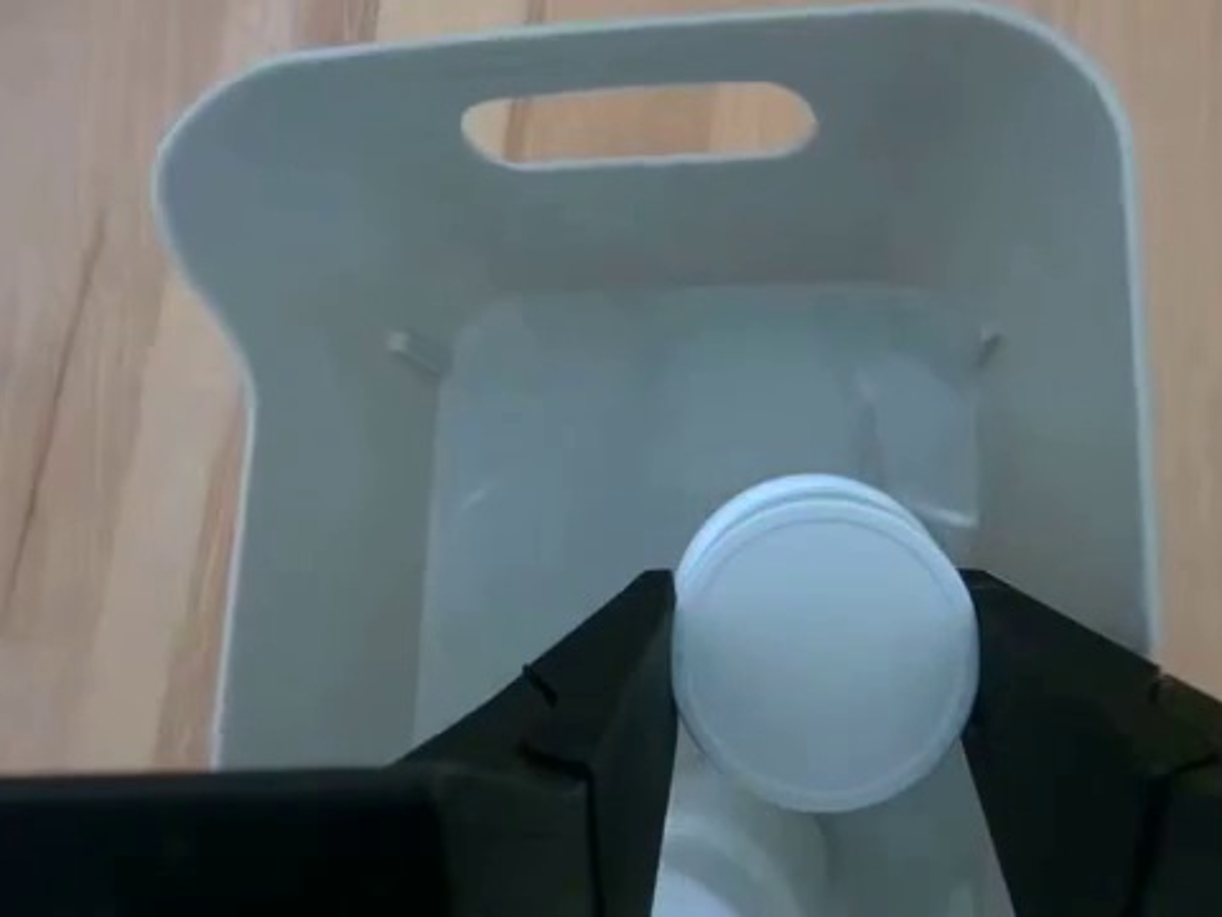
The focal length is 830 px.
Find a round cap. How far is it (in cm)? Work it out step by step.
Pixel: (823, 612)
Edge pixels: (826, 480), (826, 811)
Apparent size = 811 - 480 = 331 px
Actual size: about 3.7 cm
Depth = focal length * actual size / apparent size = 830 * 3.7 / 331 = 9.3 cm
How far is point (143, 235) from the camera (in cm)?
21.7
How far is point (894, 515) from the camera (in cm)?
9.1
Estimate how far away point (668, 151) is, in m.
0.197
